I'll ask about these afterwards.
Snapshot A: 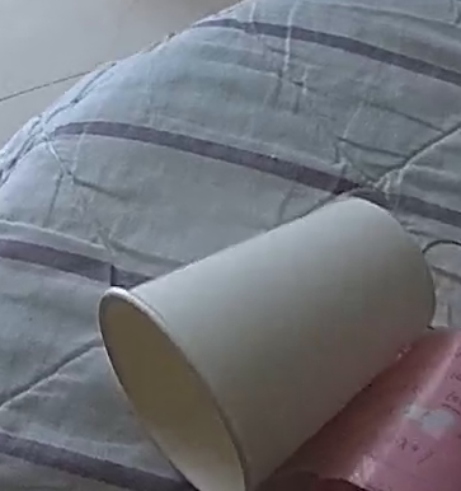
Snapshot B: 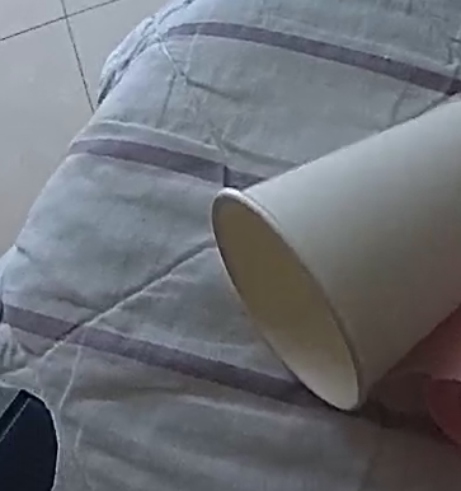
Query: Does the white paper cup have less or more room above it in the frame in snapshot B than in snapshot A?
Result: Less.
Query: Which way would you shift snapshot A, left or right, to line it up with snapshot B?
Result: Right.
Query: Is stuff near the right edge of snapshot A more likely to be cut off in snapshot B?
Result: Yes.
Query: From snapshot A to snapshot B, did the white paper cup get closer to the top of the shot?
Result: Yes.
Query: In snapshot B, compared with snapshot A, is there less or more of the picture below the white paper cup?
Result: More.
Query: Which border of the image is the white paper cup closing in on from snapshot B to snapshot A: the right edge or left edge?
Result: Left edge.
